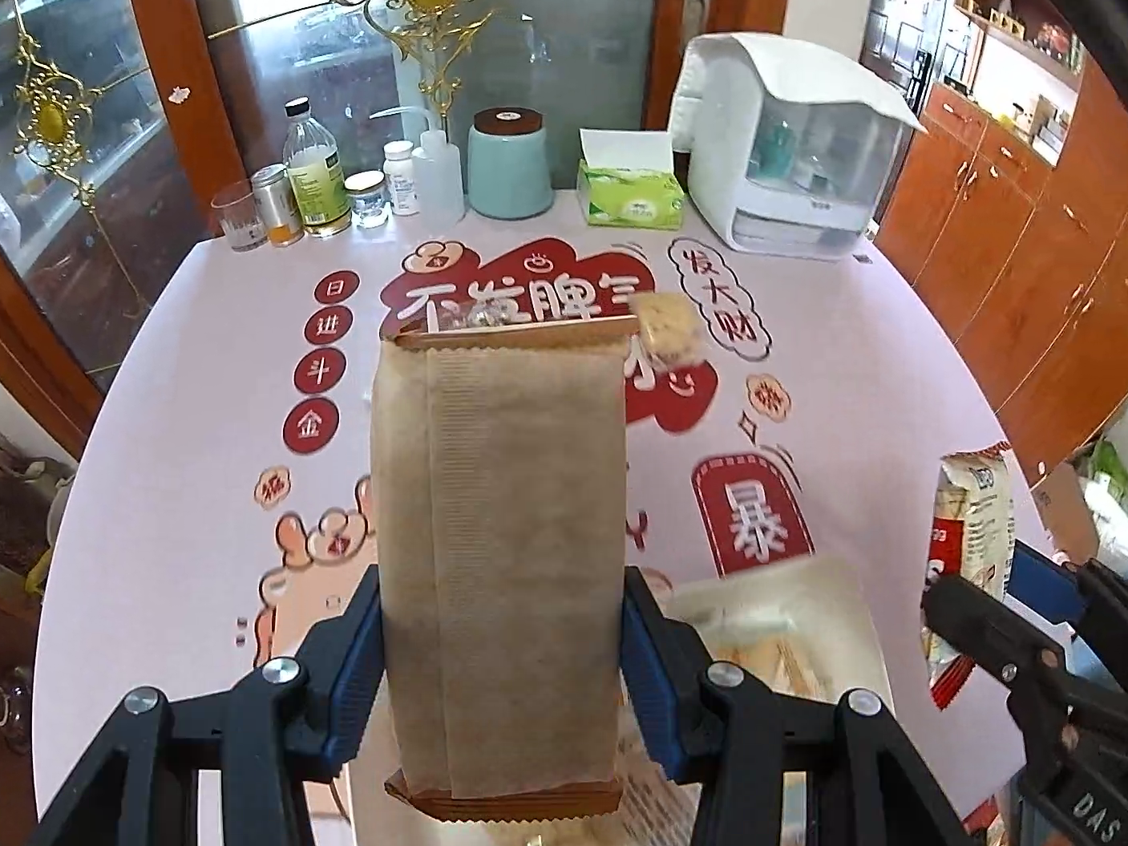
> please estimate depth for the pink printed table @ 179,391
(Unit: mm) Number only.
456
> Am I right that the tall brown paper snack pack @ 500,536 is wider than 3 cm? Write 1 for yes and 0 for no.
1
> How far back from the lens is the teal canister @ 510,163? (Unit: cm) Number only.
52
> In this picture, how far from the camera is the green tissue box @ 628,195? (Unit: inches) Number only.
21
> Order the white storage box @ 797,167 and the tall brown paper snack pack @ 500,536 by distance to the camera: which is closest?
tall brown paper snack pack
